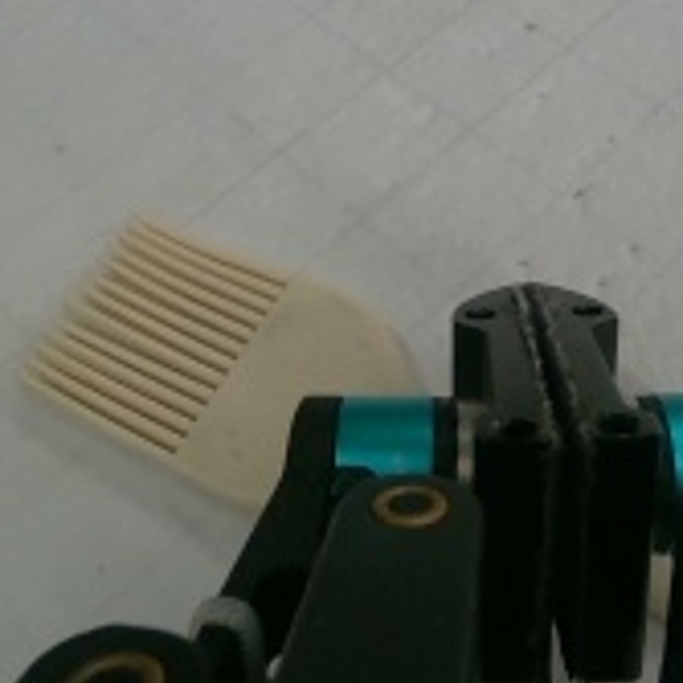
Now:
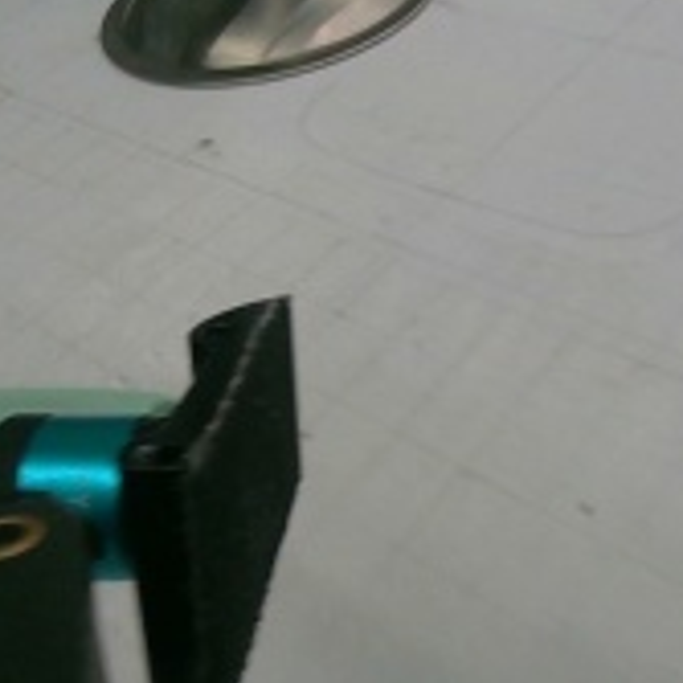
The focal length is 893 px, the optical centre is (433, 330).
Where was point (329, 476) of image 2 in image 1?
out of view
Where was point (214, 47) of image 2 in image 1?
out of view
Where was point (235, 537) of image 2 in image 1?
on the gripper
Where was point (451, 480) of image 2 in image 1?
out of view
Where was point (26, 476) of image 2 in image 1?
on the gripper
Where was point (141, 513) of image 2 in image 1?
on the gripper
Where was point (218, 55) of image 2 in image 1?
out of view
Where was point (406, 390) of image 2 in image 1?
out of view
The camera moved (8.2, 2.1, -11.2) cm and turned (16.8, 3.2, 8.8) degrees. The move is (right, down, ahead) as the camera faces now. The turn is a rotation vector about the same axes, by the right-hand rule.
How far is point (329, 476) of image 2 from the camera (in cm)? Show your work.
In image 1: out of view, so can't triangulate
Depth ≈ 20.4 cm
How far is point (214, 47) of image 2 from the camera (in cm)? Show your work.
In image 1: out of view, so can't triangulate
Depth ≈ 35.0 cm
